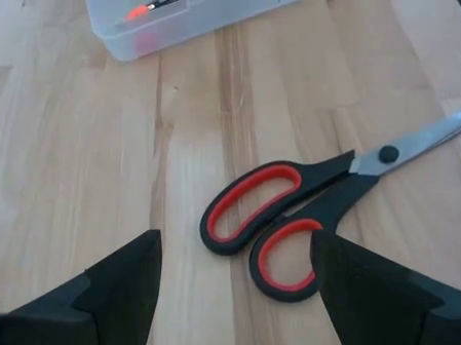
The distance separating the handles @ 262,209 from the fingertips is 7.6 cm.
